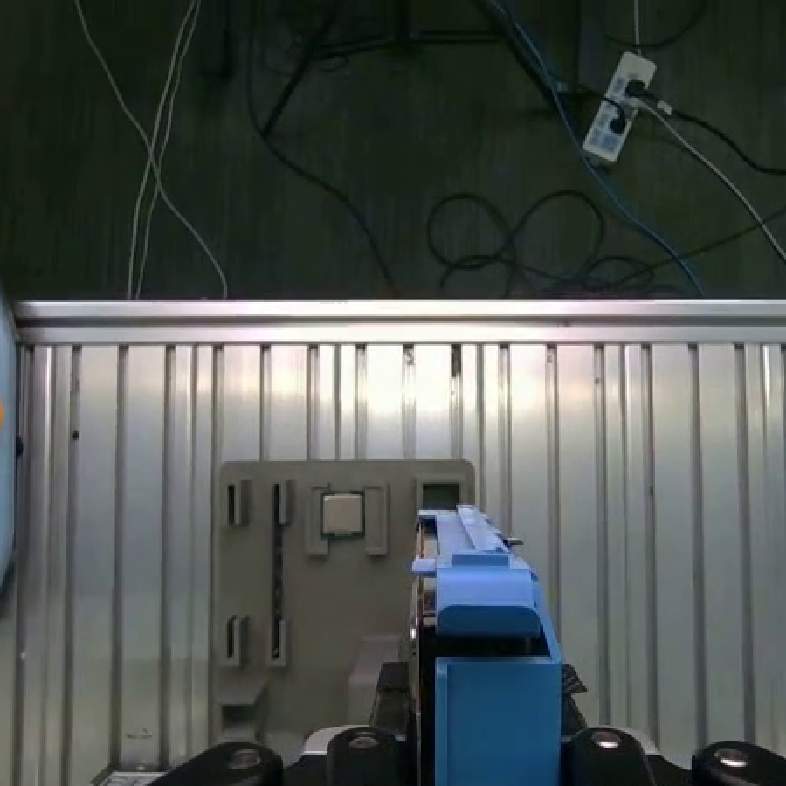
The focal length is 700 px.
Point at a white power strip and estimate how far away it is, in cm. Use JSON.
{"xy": [603, 144], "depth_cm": 144.1}
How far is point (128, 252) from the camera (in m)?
1.443
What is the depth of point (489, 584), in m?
0.119
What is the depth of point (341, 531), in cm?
55.4
